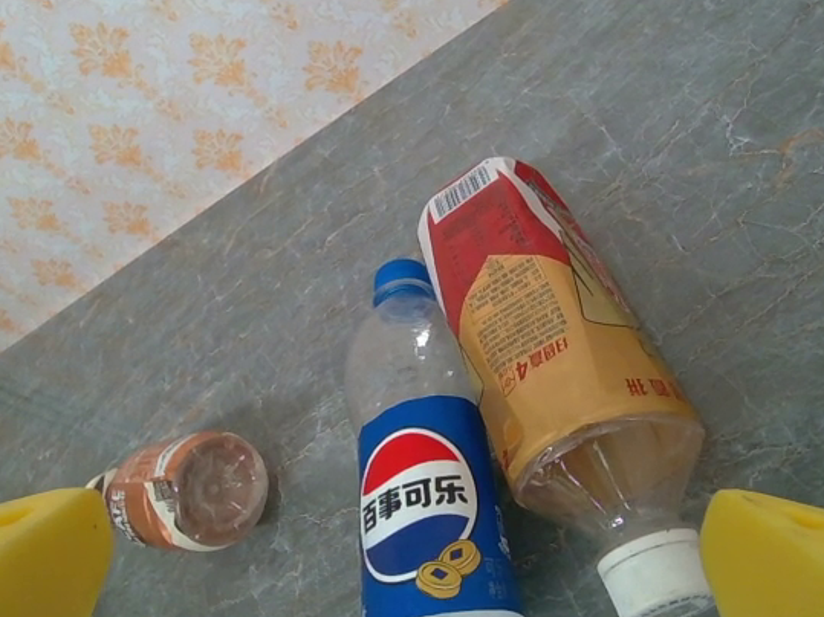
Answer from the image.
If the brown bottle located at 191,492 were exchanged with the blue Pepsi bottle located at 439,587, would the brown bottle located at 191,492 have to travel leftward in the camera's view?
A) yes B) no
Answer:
B)
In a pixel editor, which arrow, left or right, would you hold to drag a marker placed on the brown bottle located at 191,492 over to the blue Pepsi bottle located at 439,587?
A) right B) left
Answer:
A)
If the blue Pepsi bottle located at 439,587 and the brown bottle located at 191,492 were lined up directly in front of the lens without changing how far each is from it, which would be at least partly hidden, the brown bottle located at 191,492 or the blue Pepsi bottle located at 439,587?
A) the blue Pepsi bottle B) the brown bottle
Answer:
B)
